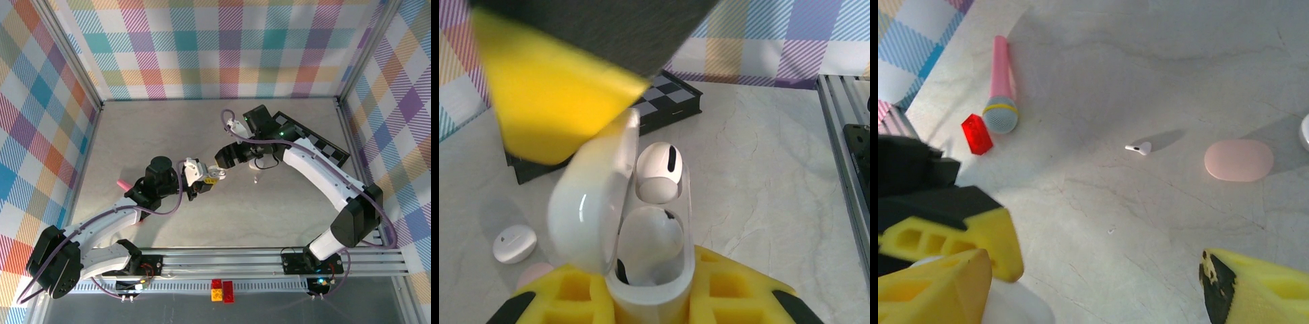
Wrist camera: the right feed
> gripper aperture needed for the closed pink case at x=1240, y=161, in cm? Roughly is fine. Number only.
4
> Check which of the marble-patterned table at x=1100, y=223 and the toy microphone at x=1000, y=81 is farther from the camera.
toy microphone
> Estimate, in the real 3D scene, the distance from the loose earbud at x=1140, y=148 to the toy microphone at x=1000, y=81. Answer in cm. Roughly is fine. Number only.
25
